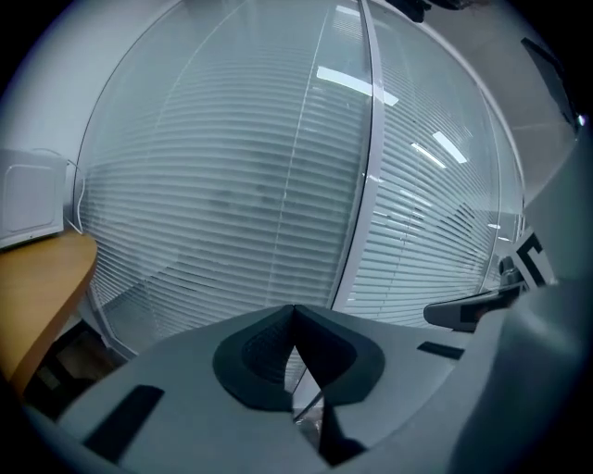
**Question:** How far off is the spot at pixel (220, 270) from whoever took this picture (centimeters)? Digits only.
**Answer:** 28.9

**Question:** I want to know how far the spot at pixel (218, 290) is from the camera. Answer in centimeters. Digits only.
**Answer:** 29.7

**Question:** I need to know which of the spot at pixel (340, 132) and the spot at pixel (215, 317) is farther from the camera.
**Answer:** spot at pixel (215, 317)

